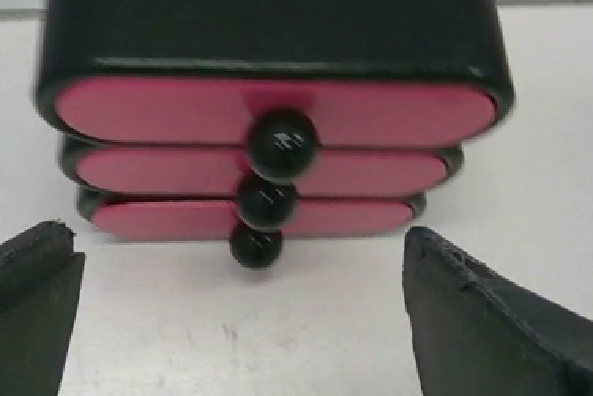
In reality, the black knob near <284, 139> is 28 mm wide.
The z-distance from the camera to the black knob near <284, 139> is 267 mm.
